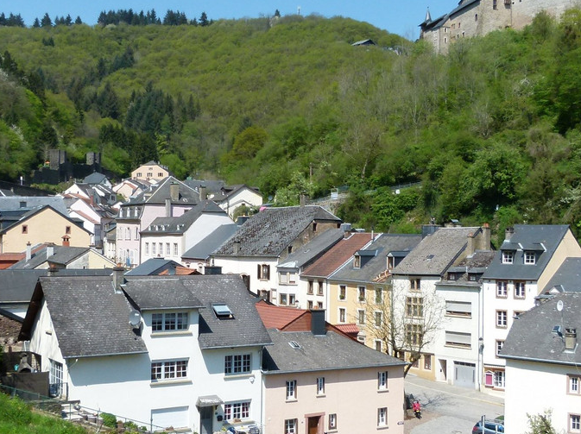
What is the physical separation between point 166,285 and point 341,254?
2412 cm

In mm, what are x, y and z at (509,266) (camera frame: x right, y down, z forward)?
(11274, 2526, 38691)

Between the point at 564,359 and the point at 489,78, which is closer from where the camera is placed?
the point at 564,359

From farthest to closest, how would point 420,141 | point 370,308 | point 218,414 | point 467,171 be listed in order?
point 420,141 > point 467,171 > point 370,308 > point 218,414

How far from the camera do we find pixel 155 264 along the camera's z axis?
4466 centimetres

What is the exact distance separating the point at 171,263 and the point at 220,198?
3435cm

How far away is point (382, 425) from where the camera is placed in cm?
2905

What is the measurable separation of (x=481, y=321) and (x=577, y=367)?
11.0 metres

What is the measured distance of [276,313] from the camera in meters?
32.0

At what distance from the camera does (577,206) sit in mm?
50411

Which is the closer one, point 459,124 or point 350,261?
point 350,261

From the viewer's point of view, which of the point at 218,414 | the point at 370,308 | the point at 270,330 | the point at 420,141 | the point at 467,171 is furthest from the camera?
the point at 420,141

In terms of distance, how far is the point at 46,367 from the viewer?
23.8m

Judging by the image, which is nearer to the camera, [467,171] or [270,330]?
[270,330]

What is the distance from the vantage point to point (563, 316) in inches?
1191

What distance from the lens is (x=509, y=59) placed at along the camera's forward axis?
75.6m

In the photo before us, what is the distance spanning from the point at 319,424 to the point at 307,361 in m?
2.35

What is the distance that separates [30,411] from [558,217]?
41.9 m

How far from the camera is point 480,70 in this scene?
75.1 meters

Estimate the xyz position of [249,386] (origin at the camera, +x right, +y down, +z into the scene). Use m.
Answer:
(-1.43, 5.92, 26.05)

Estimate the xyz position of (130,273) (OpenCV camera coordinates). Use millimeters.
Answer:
(-10184, 3578, 46976)

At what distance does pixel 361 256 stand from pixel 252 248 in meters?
10.4

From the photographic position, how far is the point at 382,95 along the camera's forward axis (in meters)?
77.7
